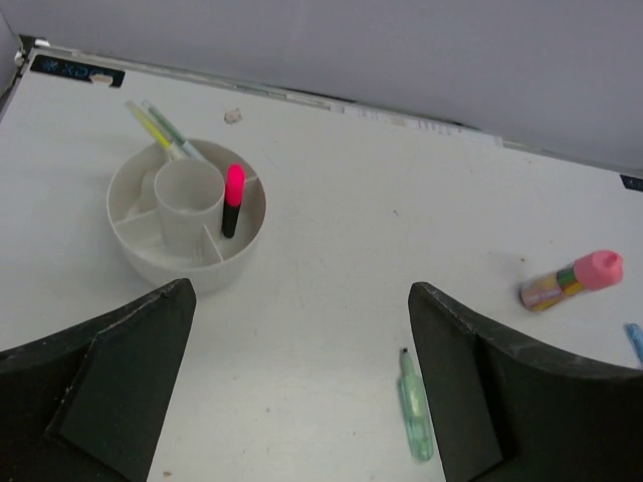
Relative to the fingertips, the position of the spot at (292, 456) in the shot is lower.
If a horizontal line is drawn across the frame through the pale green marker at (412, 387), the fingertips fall above it.
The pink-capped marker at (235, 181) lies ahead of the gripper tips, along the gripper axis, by 19.2 cm.
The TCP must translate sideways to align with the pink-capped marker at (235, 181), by 6.8 cm to the left.
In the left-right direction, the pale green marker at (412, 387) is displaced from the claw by 11.5 cm to the right.
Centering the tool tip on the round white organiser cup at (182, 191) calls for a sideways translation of 13.1 cm to the left.
